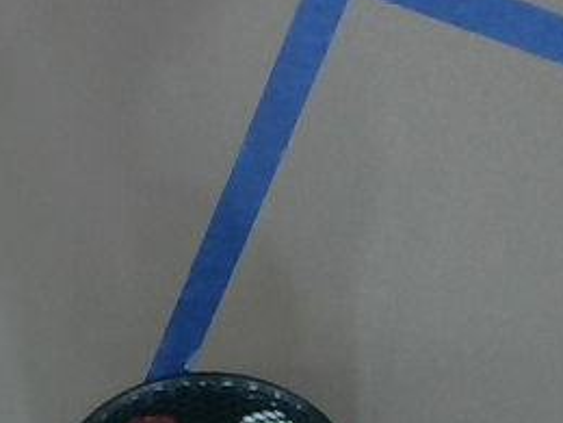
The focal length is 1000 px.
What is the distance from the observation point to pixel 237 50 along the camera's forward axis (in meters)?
0.225

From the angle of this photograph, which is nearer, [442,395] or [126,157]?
[126,157]

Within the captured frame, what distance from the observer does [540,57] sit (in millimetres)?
235

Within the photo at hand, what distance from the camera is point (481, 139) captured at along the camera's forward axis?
24.0 centimetres

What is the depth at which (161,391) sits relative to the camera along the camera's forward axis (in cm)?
24.7

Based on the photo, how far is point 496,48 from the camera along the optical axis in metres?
0.233

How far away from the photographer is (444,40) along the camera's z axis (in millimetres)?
231

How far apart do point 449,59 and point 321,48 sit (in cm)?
2.9

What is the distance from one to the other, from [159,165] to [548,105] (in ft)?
0.294

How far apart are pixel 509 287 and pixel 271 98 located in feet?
0.247

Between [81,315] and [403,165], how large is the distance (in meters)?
0.085

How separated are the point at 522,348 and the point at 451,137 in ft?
0.191

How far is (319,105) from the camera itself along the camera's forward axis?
0.232 meters

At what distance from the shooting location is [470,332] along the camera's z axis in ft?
0.842

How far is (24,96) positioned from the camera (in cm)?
22.2

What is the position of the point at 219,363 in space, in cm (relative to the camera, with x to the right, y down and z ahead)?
(-1.5, 3.8, 25.1)

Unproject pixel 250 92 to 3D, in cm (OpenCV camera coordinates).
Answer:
(-0.7, -2.7, 22.9)

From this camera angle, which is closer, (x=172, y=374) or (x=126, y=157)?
(x=126, y=157)

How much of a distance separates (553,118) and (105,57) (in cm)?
10.3

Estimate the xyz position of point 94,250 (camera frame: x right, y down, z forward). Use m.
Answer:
(-0.045, 0.009, 0.237)
